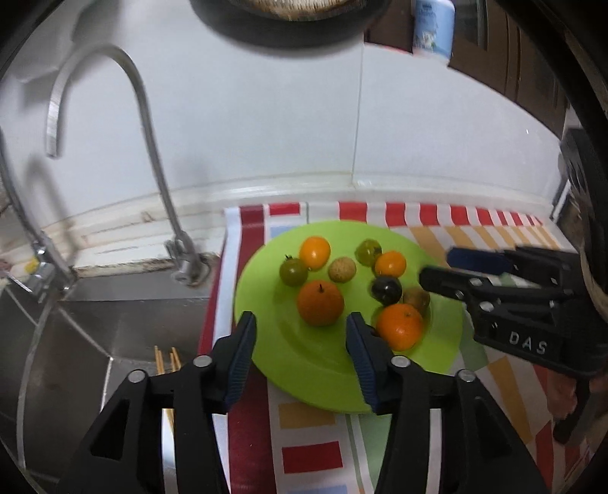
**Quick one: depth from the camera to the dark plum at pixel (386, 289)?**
0.199 meters

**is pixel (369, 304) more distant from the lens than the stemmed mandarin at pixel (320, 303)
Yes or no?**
yes

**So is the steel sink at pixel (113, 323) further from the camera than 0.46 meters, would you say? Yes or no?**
no

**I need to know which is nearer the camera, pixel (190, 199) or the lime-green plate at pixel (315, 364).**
the lime-green plate at pixel (315, 364)

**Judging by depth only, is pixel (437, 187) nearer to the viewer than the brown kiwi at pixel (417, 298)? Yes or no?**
no

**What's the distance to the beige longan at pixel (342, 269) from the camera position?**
0.225 meters

